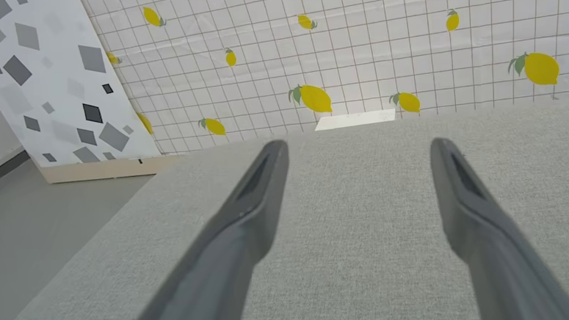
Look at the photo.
I need to know if the spot at pixel x=291, y=104 is closer than 70cm to the camera. Reply YES or NO.
NO.
How far away from the viewer does the spot at pixel x=12, y=300 sit? Report lengths in centimeters.
104.6cm.
In this photo, does the spot at pixel x=333, y=318 lie less than 60cm from the point the shot was taken from? Reply YES or NO.
YES.
What's the camera depth reading for the spot at pixel x=119, y=67? Report lengths in centimeters.
114.2cm.
Please compute the straight-line distance between the spot at pixel x=12, y=300 and the spot at pixel x=291, y=104. Report lengths in centimeters.
88.6cm.
What's the range from the camera to the spot at pixel x=335, y=291? Report lengths in centimeters.
26.3cm.
How far is the spot at pixel x=211, y=125 from me, looking through this camera? Report lengths in centimeters.
117.4cm.
